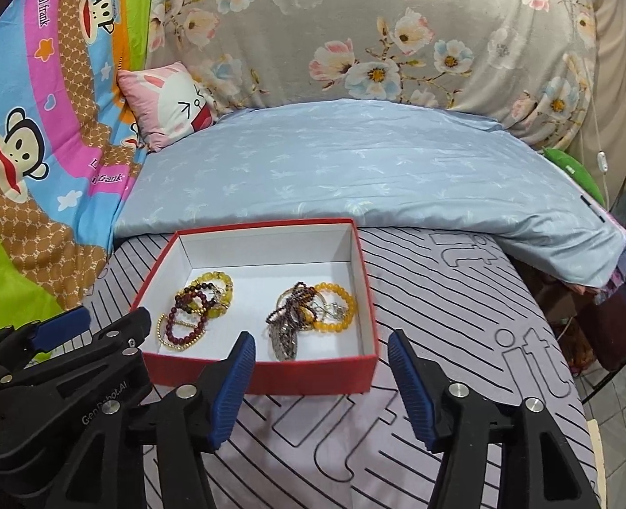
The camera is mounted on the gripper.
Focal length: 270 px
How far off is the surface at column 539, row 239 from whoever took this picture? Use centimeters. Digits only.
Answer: 36.6
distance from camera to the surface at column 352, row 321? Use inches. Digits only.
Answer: 11.1
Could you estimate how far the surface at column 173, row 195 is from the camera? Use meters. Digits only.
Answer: 0.480
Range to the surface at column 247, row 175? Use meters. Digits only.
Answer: 0.514
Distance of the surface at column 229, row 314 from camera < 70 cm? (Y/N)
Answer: Y
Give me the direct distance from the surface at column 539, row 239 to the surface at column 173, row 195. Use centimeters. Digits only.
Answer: 69.1
